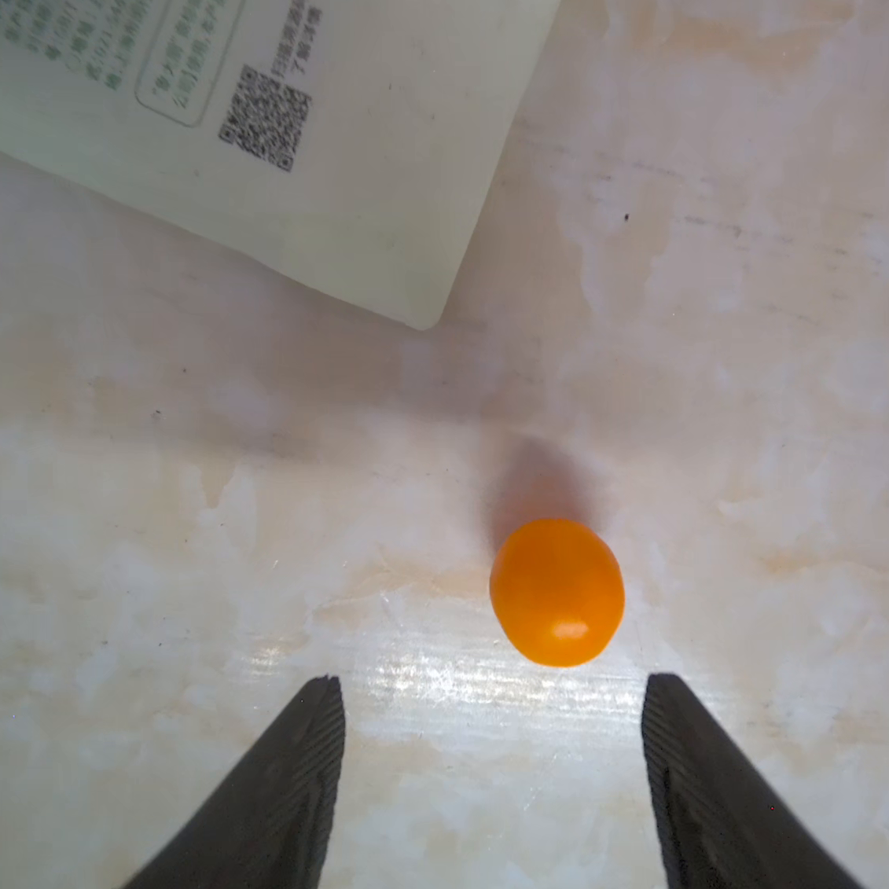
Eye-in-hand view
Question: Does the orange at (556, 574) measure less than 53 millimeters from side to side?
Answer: Yes.

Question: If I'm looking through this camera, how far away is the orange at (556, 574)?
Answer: 120 millimeters.

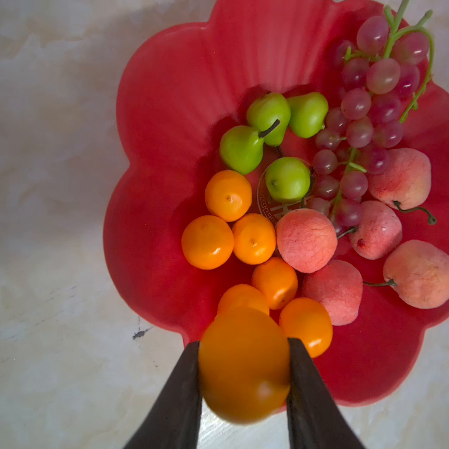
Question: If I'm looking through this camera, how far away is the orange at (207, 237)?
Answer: 152 millimeters.

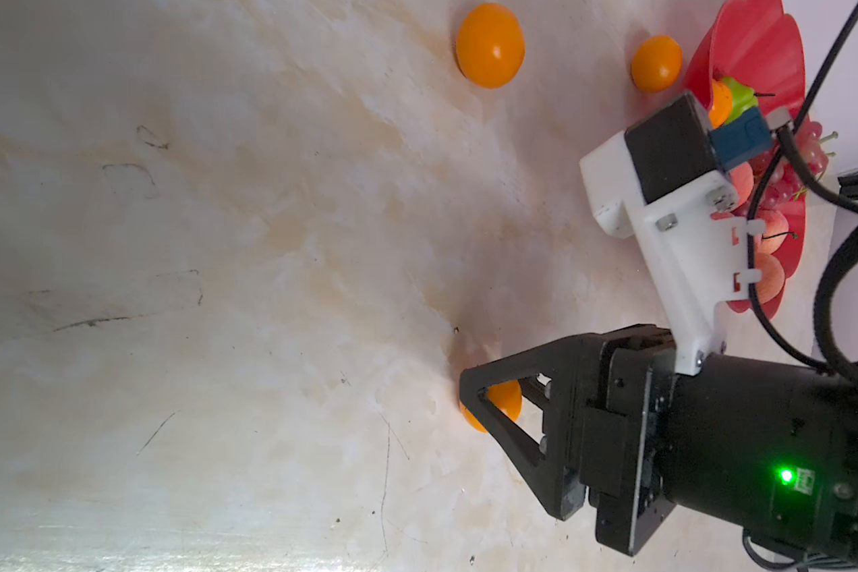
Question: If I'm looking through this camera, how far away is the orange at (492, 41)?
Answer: 208 millimeters.

